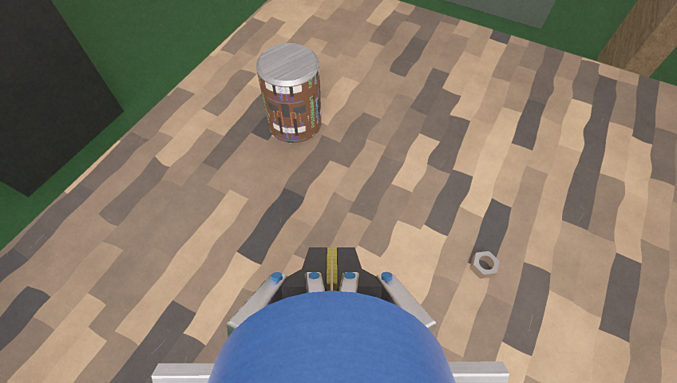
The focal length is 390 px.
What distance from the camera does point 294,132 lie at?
502 millimetres

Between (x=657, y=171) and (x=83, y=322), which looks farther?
(x=657, y=171)

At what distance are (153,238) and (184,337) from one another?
124 mm

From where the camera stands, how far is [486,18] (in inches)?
75.59

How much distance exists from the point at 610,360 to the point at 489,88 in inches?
15.17

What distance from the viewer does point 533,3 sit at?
1.80 m

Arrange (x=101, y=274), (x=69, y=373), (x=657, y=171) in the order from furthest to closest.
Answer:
(x=657, y=171) > (x=101, y=274) > (x=69, y=373)

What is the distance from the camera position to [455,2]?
6.474ft

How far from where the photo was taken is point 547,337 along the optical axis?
0.40 m

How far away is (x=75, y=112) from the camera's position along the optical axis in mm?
1374

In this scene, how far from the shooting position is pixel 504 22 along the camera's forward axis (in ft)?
6.25

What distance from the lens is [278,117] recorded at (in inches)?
18.97

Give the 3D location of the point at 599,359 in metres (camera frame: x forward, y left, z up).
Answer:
(0.386, -0.261, -0.168)

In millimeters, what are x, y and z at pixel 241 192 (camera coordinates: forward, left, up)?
(483, 122, -2)

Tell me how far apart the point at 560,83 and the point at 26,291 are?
0.75 metres

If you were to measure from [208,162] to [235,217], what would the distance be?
0.09 m

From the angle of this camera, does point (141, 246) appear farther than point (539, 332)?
Yes
